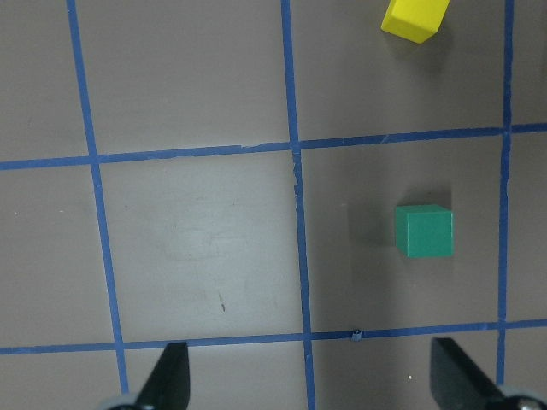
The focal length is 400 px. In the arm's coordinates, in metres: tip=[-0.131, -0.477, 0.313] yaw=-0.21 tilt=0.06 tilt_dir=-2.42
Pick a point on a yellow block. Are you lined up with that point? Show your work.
Yellow block: pixel (414, 19)
Going straight down, the gripper lands at: (295, 214)
Error right in the image ≈ 0.118 m
Error up in the image ≈ 0.204 m
Image right, in the arm's axes = (cos(yaw), sin(yaw)) = (cos(-0.21), sin(-0.21)) = (0.978, -0.208)
Image up, in the arm's axes = (-sin(yaw), cos(yaw)) = (0.208, 0.978)
Move = error right · image right + error up · image up = 0.118 · (0.978, -0.208) + 0.204 · (0.208, 0.978) = (0.158, 0.175) m
Goal = tip + move = (-0.131, -0.477) + (0.158, 0.175) = (0.027, -0.302) m
Distance to move = √(0.158² + 0.175²) = 0.236 m
Lined up (within 0.02 m)? 0.236 ≥ 0.02, so no
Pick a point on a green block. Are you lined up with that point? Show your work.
Green block: pixel (423, 230)
Going straight down, the gripper lands at: (295, 214)
Error right in the image ≈ 0.137 m
Error up in the image ≈ -0.011 m
Image right, in the arm's axes = (cos(yaw), sin(yaw)) = (cos(-0.21), sin(-0.21)) = (0.978, -0.208)
Image up, in the arm's axes = (-sin(yaw), cos(yaw)) = (0.208, 0.978)
Move = error right · image right + error up · image up = 0.137 · (0.978, -0.208) + (-0.011) · (0.208, 0.978) = (0.132, -0.039) m
Goal = tip + move = (-0.131, -0.477) + (0.132, -0.039) = (0.001, -0.516) m
Distance to move = √(0.132² + (-0.039)²) = 0.138 m
Lined up (within 0.02 m)? 0.138 ≥ 0.02, so no
